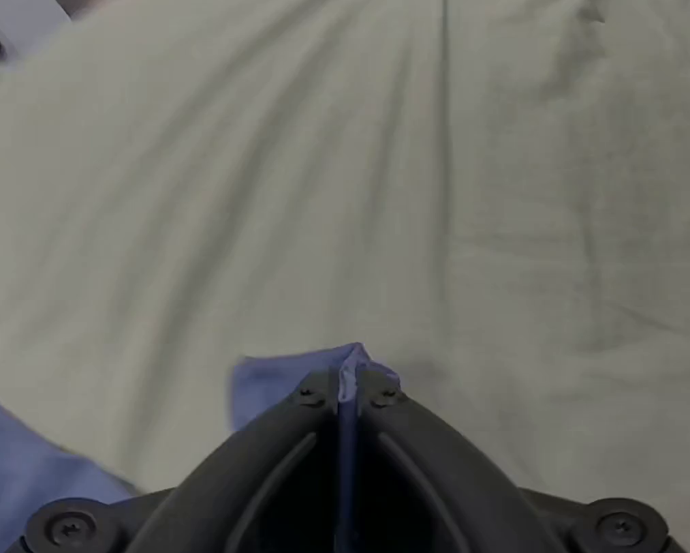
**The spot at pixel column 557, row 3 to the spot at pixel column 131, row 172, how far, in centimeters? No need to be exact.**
Approximately 33cm.

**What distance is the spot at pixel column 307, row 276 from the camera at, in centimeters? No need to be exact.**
Approximately 17cm.

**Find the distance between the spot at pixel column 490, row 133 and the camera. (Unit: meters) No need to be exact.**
Approximately 0.17m.

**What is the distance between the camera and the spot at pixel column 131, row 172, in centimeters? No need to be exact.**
Approximately 25cm.

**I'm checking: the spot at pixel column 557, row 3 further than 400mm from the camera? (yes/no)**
No.

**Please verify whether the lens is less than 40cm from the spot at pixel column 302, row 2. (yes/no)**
Yes.

